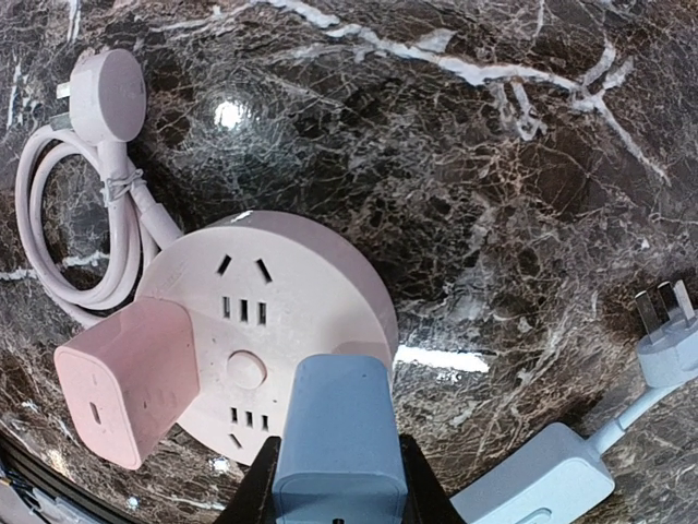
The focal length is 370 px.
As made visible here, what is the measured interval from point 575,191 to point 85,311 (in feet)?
0.761

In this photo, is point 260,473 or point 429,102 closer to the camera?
point 260,473

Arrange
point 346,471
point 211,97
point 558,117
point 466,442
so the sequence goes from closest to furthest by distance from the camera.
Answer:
point 346,471, point 558,117, point 211,97, point 466,442

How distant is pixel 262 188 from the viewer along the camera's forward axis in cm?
13.4

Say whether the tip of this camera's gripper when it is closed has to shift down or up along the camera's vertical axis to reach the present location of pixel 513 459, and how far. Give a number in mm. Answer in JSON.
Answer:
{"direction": "down", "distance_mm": 37}

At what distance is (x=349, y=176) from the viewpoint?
127mm

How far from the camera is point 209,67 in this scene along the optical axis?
0.408 feet

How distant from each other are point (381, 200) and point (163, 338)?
3.37 inches

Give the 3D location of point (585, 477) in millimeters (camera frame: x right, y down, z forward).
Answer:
(102, 89, 114)

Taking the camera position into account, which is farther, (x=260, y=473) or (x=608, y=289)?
(x=608, y=289)

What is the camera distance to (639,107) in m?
0.099

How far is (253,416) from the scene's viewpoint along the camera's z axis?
0.421ft

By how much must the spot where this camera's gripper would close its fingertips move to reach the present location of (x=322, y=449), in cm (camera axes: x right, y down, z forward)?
(-0.4, -1.5, -2.5)

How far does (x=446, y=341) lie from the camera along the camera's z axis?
0.138 metres

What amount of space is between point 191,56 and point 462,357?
16.0cm

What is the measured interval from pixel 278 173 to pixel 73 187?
112 mm

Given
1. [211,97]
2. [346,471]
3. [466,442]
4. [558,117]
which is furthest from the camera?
[466,442]

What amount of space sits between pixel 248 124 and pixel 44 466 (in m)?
0.379

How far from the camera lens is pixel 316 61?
0.118 metres

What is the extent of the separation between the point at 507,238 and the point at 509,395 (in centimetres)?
6.7

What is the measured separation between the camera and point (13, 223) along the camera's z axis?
0.551 ft

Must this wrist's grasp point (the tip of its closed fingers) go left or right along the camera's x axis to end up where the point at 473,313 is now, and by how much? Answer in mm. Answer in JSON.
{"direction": "right", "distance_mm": 50}

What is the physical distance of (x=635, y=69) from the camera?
95 mm

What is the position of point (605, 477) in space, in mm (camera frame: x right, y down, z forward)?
(114, 91, 113)

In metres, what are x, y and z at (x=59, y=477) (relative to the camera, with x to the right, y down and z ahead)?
(-0.268, 0.205, 0.247)

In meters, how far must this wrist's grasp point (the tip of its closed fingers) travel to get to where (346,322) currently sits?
0.038

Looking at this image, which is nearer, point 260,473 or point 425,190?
point 260,473
